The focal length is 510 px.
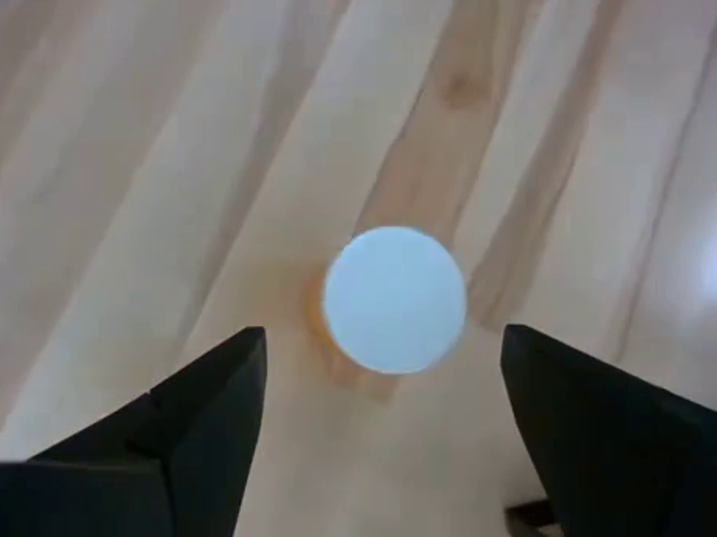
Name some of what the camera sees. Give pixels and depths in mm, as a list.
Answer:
- orange bottle [395,302]: 147 mm

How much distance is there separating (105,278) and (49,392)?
4.5 cm

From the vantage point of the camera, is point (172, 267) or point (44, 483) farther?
point (172, 267)

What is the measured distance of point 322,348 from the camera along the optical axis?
0.208 m

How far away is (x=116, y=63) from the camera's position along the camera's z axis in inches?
7.79

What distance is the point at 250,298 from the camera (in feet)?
0.663

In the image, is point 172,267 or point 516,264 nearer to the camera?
point 172,267

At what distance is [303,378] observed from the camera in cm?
20.4

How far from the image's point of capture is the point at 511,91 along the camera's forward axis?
9.63 inches

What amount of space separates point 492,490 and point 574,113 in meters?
0.183

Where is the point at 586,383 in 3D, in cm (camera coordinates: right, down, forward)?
(3.6, 1.8, 8.0)

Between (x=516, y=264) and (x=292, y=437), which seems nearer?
(x=292, y=437)

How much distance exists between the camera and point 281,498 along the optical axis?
0.646 ft

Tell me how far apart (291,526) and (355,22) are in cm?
21.6

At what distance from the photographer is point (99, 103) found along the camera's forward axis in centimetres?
19.4

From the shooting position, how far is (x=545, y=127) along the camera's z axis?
24.7 cm

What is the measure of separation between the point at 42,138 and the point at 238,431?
16.4 cm

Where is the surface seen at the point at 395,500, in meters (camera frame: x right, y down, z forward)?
(0.015, 0.095, 0.209)
